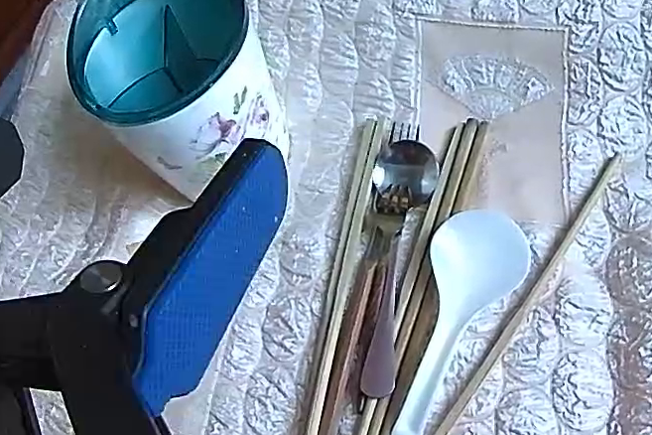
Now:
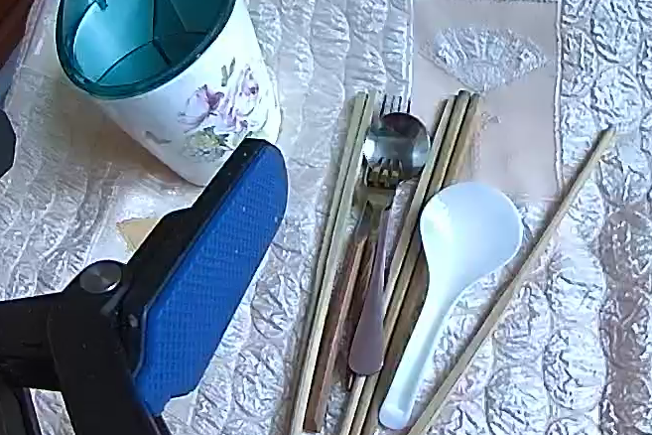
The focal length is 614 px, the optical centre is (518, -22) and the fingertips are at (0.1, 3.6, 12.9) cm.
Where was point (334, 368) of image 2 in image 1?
[346, 390]
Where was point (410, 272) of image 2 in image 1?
[420, 297]
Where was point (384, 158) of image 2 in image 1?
[393, 185]
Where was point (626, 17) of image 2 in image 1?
[632, 46]
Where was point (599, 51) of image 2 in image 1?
[606, 79]
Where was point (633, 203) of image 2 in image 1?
[639, 229]
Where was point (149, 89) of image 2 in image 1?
[161, 117]
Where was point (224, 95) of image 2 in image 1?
[236, 123]
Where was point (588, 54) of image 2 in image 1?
[595, 82]
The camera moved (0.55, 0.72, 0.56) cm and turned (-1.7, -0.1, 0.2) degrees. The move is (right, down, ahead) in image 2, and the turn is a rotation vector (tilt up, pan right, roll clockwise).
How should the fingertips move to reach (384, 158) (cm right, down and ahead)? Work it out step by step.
Same point in image 1: (393, 185)
Lens distortion: too large to triangulate
Depth ≈ 34.7 cm
Right of the camera ≈ -8.0 cm
Down from the camera ≈ 10.6 cm
Offset = (right, down, depth) - fingertips = (-8.0, 10.6, 34.7) - (0.1, 3.6, 12.9) = (-8.1, 7.0, 21.8) cm
Between the fingers? no
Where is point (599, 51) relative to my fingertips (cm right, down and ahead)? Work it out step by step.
Same point in image 1: (606, 79)
Lens distortion: small
Without the rotation = (606, 79) rotated by (1.7, 0.1, -0.2) degrees = (607, 60)
Parallax in y = 60 - 51 = 9 px, too small to triangulate
Depth ≈ 38.4 cm
Right of the camera = (x - centre x) · depth / focal length = (599 - 518) · 38.4 / 614 = 5.1 cm
Down from the camera = (y - centre y) · depth / focal length = (51 - (-22)) · 38.4 / 614 = 4.6 cm
Offset = (right, down, depth) - fingertips = (5.1, 4.6, 38.4) - (0.1, 3.6, 12.9) = (5.0, 1.0, 25.5) cm
Between the fingers? no
